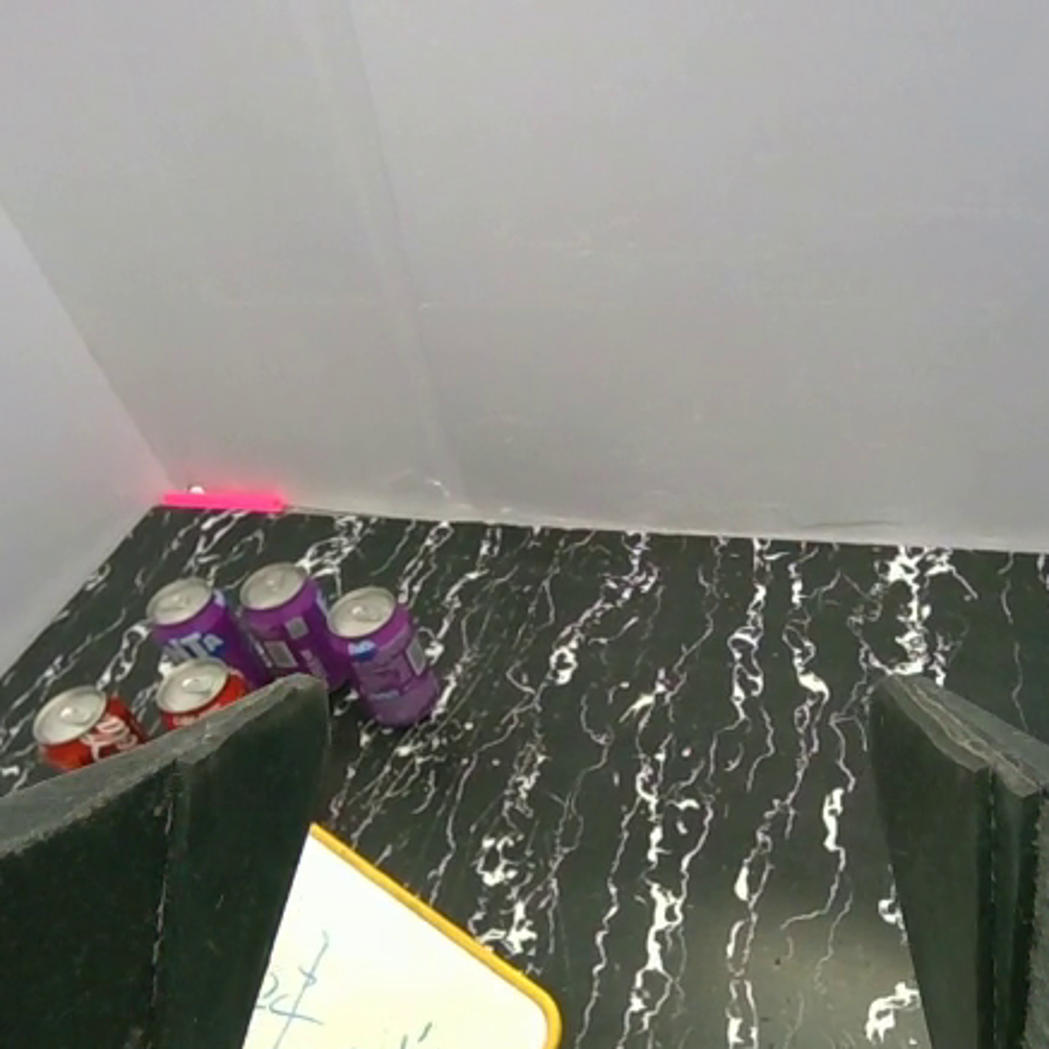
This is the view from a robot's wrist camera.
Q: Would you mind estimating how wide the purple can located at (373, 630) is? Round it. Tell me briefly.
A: Maybe 2 inches.
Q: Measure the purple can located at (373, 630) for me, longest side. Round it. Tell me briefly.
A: Somewhere around 5 inches.
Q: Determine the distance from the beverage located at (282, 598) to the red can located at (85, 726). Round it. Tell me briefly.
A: Somewhere around 7 inches.
